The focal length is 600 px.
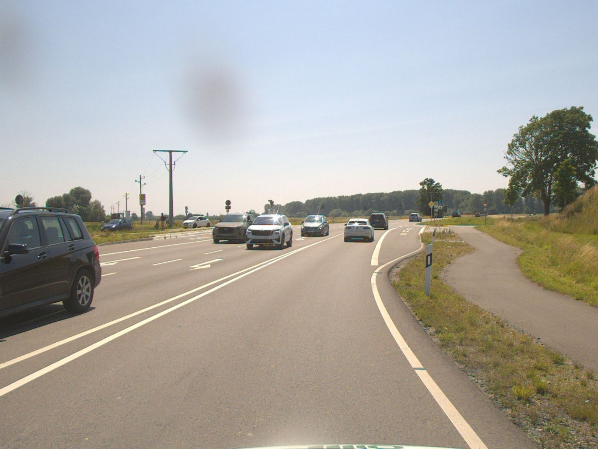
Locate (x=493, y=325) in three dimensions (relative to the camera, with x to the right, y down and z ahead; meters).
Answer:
(3.06, 1.51, 9.40)

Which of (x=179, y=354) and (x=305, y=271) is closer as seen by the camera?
(x=179, y=354)

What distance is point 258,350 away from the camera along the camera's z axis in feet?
23.8

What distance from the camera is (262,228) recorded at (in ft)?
99.3

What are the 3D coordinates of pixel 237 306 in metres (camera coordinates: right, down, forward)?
(-1.10, 1.40, 10.89)

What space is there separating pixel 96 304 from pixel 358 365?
227 inches

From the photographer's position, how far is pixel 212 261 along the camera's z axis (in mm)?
21864

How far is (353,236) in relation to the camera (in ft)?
125

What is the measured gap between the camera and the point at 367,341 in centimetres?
782

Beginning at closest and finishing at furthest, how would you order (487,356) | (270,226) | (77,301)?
(487,356), (77,301), (270,226)

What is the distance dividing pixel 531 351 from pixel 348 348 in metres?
2.29

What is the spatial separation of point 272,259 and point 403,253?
702 cm

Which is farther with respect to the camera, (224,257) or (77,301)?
(224,257)

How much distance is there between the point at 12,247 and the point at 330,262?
13.9 m

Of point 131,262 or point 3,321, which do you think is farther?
point 131,262

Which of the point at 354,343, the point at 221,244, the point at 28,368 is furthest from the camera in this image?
the point at 221,244

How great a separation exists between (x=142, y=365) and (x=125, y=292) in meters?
6.69

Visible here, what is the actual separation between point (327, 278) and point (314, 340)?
324 inches

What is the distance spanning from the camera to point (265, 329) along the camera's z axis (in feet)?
28.7

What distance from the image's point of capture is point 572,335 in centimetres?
907

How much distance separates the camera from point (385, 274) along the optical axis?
17.3 meters

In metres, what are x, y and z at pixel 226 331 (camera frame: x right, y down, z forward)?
(-1.00, 1.41, 8.43)

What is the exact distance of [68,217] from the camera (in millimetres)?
10132
